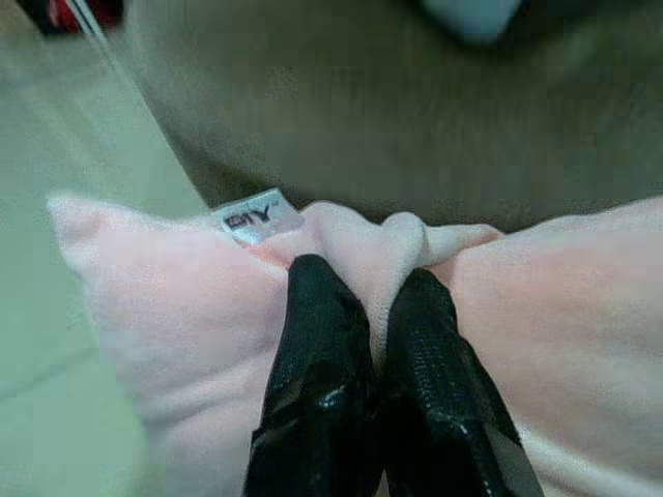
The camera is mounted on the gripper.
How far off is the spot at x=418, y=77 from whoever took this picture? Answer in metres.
Maybe 0.19 m.
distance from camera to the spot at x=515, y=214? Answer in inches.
Somewhere near 7 in.
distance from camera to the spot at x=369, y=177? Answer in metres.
That's 0.19 m.
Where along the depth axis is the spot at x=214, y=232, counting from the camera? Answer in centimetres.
I'd estimate 12 cm.
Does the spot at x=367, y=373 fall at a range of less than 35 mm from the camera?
no
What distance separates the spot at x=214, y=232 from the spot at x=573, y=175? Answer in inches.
roughly 5 in
